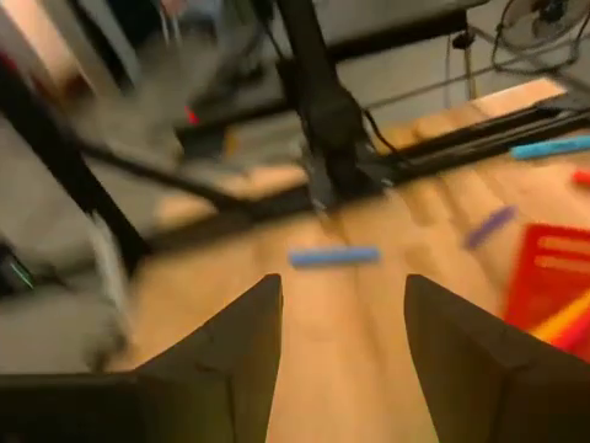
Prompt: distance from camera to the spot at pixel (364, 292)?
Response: 0.479 m

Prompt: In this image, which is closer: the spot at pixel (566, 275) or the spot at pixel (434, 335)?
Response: the spot at pixel (434, 335)

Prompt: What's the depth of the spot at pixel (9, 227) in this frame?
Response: 3.031 m

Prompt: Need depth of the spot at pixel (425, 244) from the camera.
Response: 0.505 m

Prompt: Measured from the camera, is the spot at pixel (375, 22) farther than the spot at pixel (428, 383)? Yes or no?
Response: yes

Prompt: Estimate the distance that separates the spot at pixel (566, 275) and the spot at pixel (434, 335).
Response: 0.411 m

